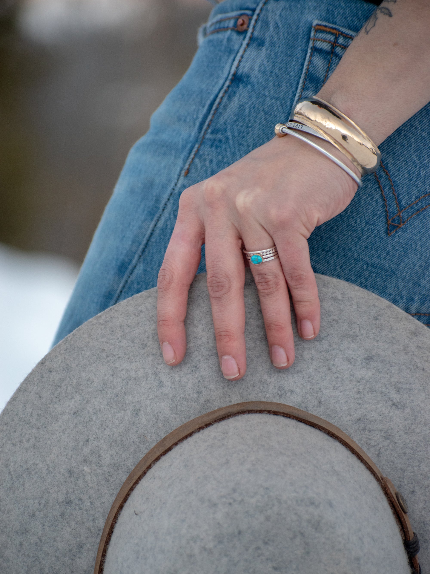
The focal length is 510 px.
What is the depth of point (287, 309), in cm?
30.2
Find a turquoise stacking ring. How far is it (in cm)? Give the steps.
Position in the image: (261, 255)
Edges: (246, 257), (277, 253)
Size in pixels = sqrt((277 - 246)**2 + (257 - 253)**2) = 31 px
Actual size ~ 1.9 cm
Depth = focal length * actual size / size in pixels = 510 * 1.9 / 31 = 31.3 cm
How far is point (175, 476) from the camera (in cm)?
25.9
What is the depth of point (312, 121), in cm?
31.1
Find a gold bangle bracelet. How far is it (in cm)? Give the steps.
Position in the image: (338, 132)
Edges: (299, 102), (378, 165)
Size in pixels = sqrt((378 - 299)**2 + (165 - 102)**2) = 101 px
Actual size ~ 6.1 cm
Depth = focal length * actual size / size in pixels = 510 * 6.1 / 101 = 30.8 cm
